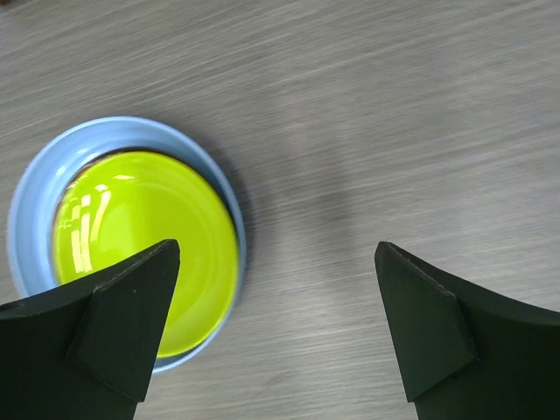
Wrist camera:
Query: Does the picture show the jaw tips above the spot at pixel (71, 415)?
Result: yes
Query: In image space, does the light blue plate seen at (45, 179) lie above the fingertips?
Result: yes
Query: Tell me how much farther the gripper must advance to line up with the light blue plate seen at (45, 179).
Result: 4.4 inches
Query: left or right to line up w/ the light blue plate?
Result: left
